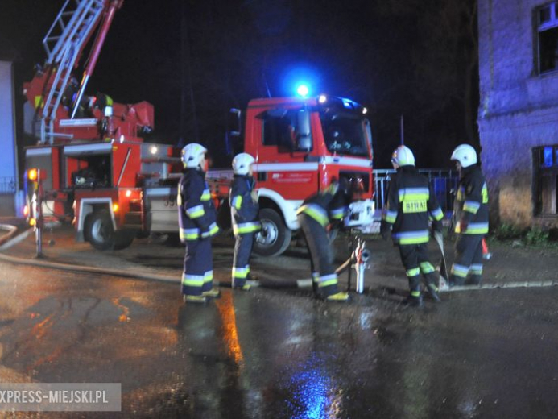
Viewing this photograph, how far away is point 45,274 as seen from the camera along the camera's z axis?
856cm

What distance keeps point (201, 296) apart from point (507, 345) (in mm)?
3328

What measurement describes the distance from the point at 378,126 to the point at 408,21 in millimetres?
4772

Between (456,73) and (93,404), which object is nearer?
(93,404)

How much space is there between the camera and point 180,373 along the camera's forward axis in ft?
13.8

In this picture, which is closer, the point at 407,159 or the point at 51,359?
the point at 51,359

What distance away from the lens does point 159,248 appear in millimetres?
11650

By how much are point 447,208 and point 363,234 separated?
12.1 feet

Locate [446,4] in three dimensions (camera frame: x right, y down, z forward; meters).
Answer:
(6.03, -7.38, 19.72)

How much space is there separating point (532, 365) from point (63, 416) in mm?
3413

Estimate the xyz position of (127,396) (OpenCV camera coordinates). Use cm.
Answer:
(-104, 128, 380)

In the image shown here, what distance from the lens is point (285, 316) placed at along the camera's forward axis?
5.82 m

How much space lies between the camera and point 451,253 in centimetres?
981

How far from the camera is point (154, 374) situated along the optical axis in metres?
4.20

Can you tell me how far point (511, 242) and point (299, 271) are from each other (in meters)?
5.25

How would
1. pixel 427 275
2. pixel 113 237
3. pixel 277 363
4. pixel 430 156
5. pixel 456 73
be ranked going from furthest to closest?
pixel 430 156 > pixel 456 73 > pixel 113 237 > pixel 427 275 > pixel 277 363

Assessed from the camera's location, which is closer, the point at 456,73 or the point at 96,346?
the point at 96,346

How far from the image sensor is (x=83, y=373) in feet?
13.9

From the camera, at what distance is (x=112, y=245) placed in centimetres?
1120

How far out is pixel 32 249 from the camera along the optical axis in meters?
11.8

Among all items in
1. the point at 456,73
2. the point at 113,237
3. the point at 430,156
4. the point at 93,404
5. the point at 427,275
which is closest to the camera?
the point at 93,404

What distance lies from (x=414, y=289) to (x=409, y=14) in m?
17.8

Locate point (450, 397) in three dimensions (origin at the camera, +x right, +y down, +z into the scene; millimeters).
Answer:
(1149, 1259, 3670)
